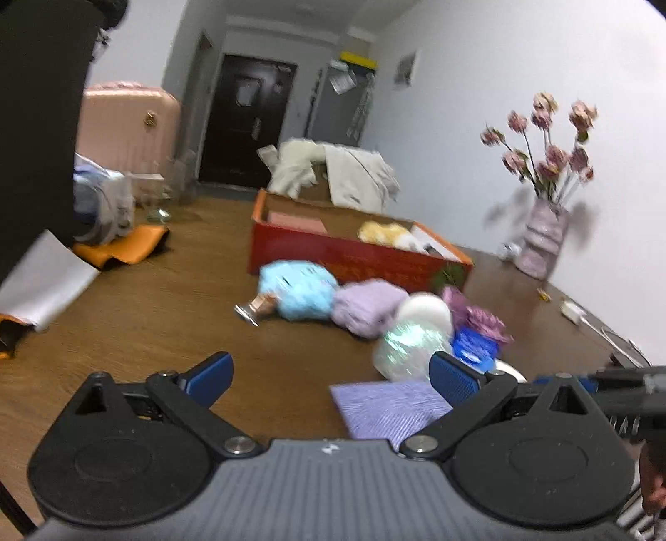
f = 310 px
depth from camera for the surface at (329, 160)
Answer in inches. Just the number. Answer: 48.9
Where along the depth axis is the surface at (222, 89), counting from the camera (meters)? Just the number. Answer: 3.884
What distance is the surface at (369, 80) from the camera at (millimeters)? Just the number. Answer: 2747
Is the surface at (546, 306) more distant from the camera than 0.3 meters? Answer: yes
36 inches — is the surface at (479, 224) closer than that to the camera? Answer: no
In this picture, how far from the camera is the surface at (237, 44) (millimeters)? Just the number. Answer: 3577
